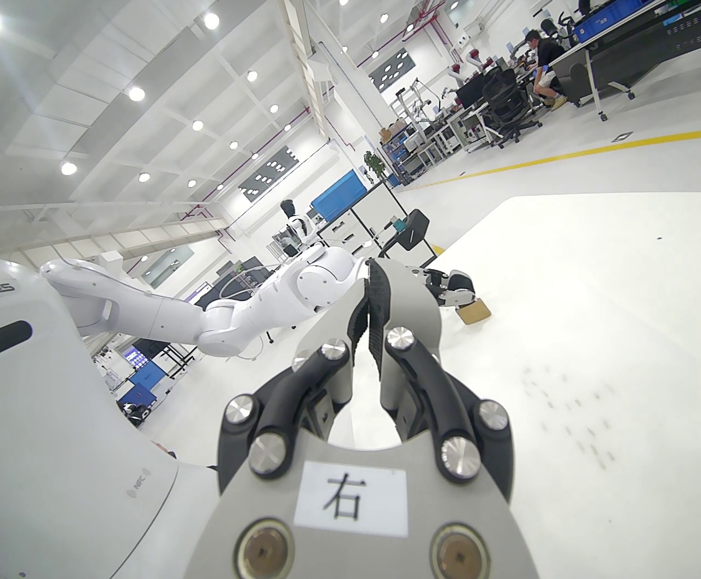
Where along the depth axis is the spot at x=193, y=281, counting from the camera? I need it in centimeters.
570.8 centimeters
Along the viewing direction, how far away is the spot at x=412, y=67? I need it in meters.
5.665 meters
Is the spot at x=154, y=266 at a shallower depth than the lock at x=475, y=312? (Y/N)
N
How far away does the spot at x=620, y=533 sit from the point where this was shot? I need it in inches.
6.2 inches
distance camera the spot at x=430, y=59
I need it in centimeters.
561.2 centimeters
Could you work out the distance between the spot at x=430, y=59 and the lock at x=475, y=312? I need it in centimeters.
712.4 centimeters
